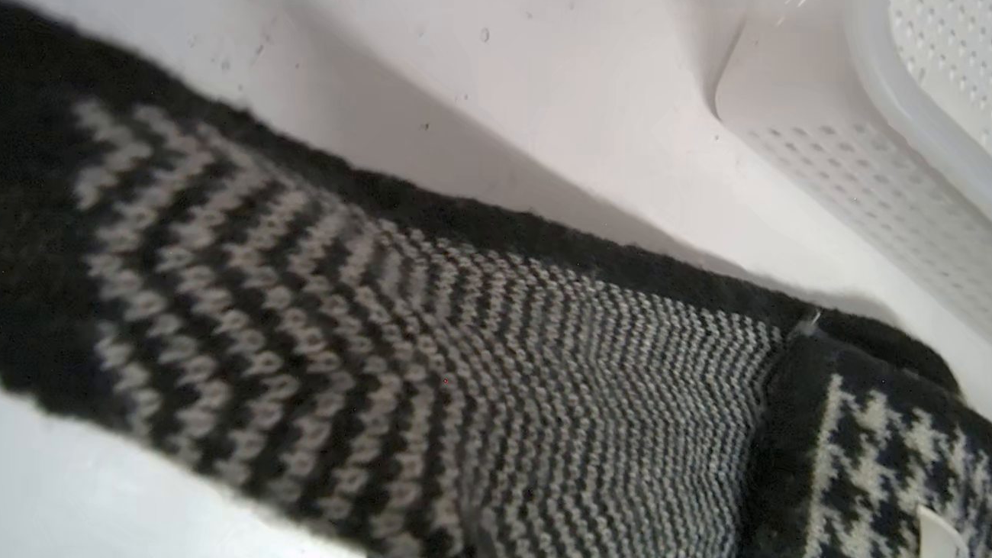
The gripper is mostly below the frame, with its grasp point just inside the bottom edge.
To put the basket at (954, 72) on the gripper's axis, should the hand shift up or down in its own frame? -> up
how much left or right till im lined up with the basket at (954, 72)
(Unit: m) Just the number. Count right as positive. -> 0.290
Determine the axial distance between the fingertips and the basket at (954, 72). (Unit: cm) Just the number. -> 24.6
